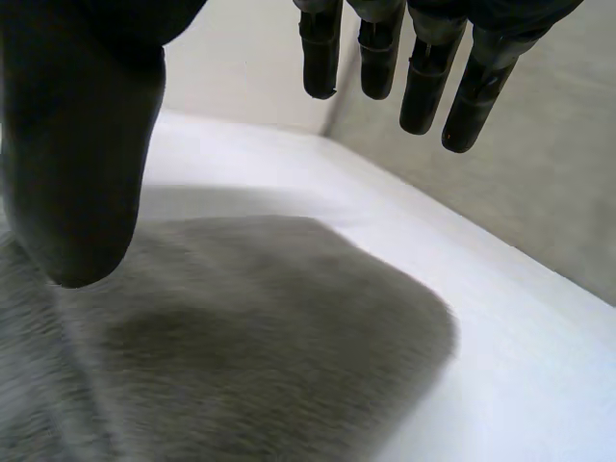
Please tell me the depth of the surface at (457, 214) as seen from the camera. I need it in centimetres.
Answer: 70.8
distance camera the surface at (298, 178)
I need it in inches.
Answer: 24.1
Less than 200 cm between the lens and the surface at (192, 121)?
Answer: yes
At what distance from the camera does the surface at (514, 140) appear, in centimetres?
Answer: 63.2
